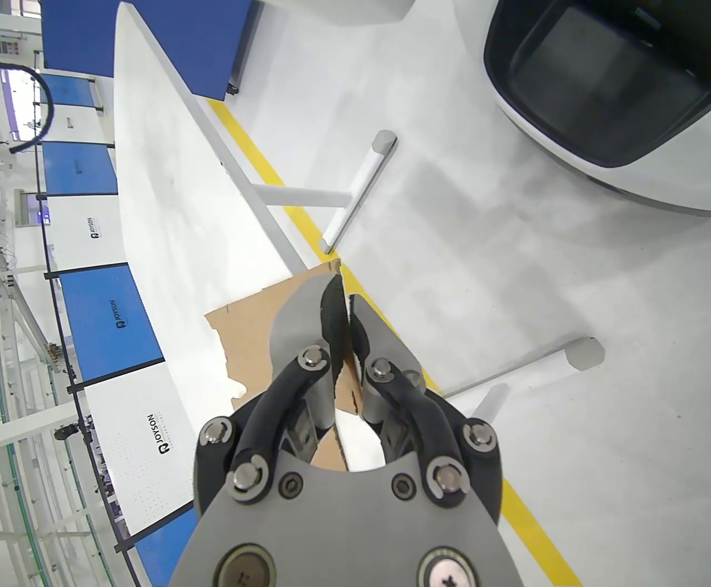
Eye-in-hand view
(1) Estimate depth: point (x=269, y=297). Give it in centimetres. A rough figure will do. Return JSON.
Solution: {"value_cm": 18}
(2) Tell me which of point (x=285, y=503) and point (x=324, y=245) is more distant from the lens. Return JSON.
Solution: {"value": "point (x=324, y=245)"}
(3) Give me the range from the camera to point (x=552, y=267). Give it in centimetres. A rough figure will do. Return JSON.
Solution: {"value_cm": 62}
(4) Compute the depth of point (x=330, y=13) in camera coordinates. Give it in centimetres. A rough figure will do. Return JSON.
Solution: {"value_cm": 86}
